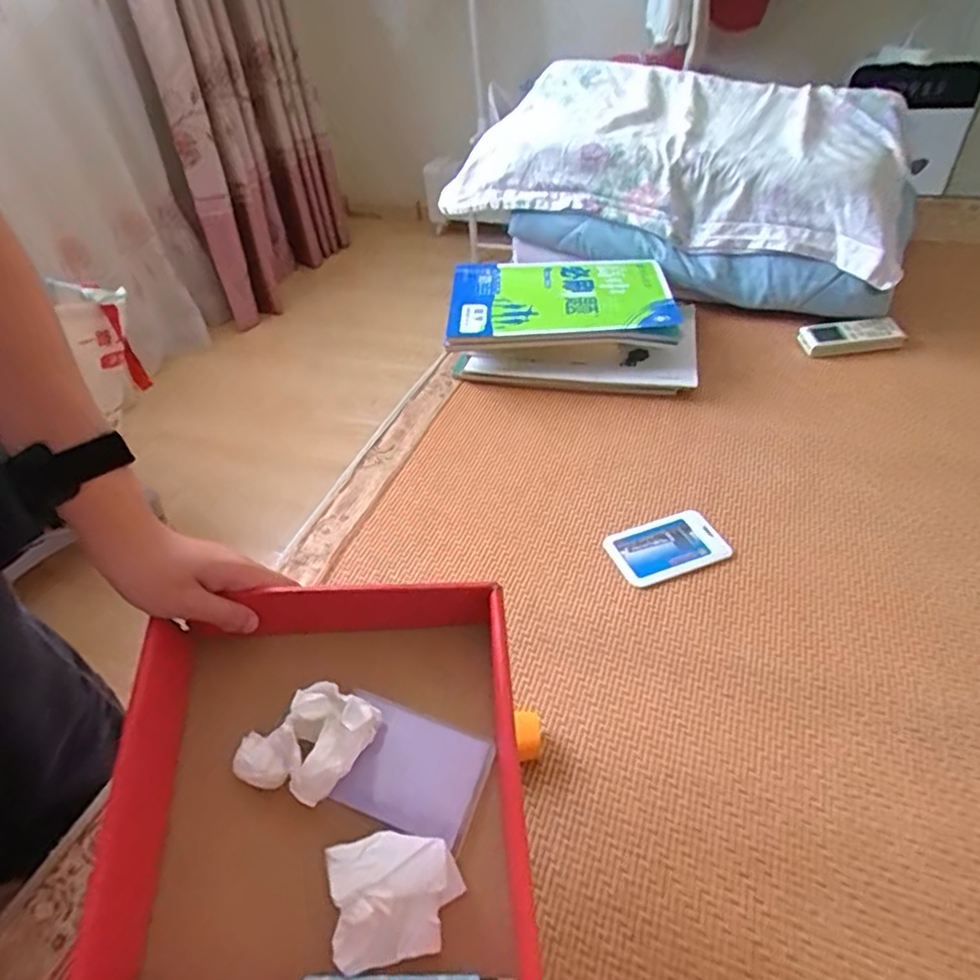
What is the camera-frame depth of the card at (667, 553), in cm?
61.6
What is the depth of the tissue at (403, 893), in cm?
33.7
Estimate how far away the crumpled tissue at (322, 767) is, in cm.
37.1
